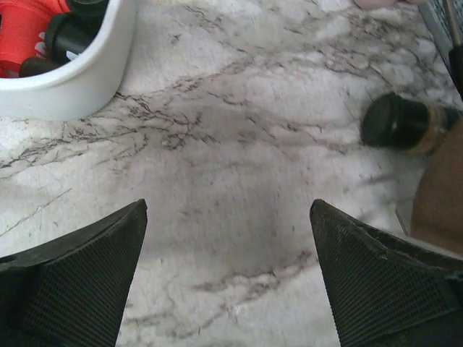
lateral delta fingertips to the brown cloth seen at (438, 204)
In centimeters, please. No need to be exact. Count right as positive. 12
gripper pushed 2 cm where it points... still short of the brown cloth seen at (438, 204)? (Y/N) N
